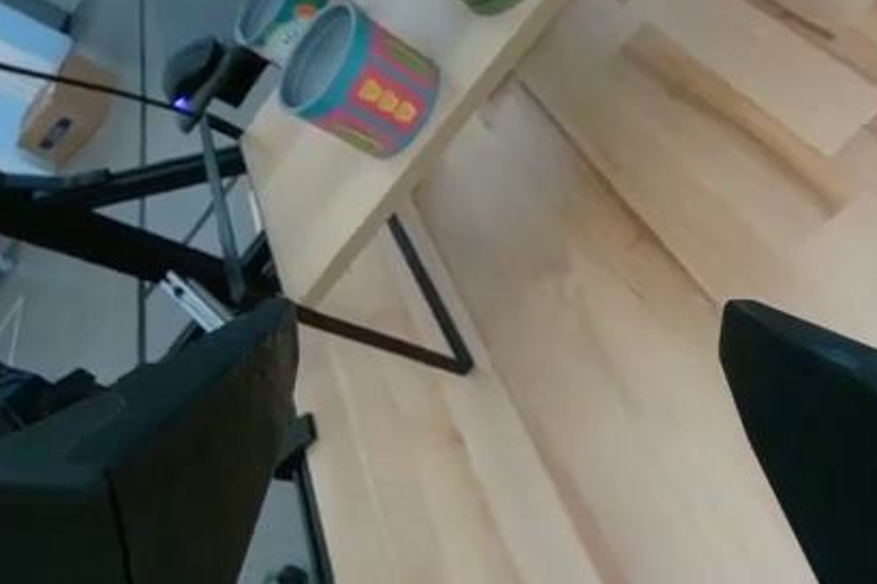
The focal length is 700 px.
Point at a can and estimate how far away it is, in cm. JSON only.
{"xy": [362, 84], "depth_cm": 34.0}
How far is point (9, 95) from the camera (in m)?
4.707
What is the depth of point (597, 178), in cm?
46.4
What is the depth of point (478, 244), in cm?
52.1
